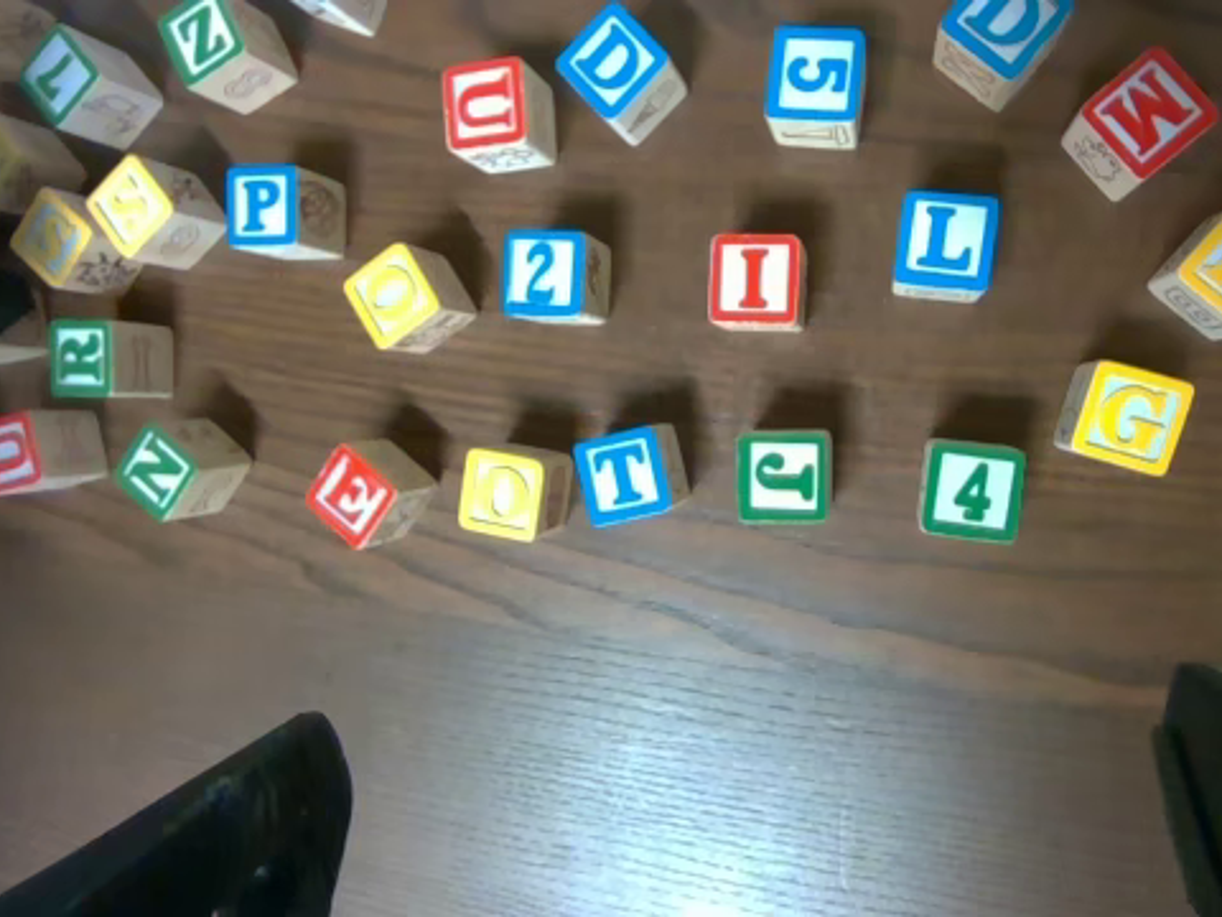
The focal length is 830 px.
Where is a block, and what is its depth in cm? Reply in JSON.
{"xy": [1144, 118], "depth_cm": 25.1}
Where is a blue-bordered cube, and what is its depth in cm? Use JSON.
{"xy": [821, 52], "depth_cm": 26.7}
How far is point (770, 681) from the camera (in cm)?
31.4
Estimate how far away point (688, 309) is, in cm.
31.2
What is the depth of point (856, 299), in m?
0.300
